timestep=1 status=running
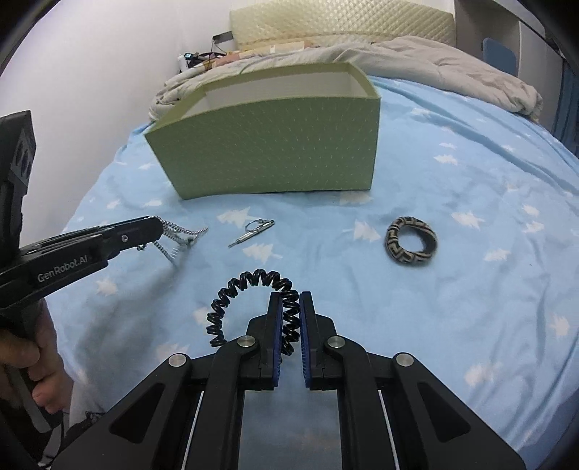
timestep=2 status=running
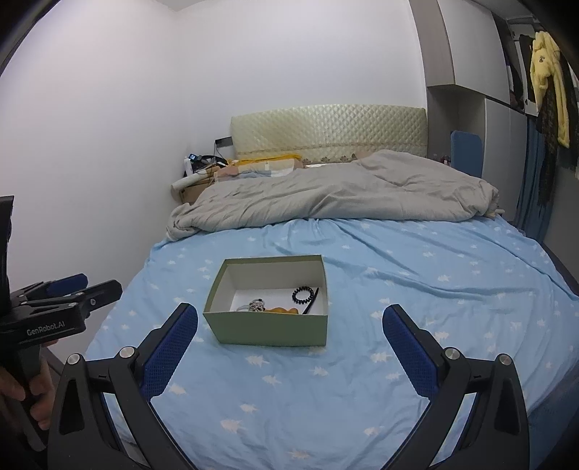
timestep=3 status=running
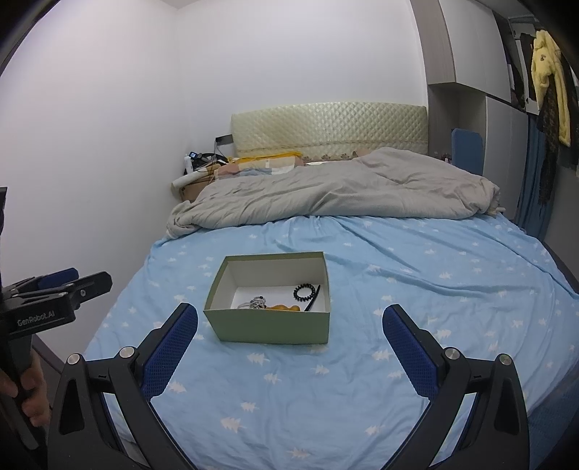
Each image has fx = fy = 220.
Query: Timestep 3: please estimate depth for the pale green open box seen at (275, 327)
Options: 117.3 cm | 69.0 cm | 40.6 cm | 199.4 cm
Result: 40.6 cm
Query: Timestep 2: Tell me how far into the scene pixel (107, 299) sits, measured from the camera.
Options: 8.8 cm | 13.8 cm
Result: 13.8 cm
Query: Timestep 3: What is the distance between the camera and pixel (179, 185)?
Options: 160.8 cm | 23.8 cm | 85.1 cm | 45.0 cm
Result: 160.8 cm
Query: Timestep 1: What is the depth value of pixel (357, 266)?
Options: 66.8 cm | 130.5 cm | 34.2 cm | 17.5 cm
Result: 17.5 cm
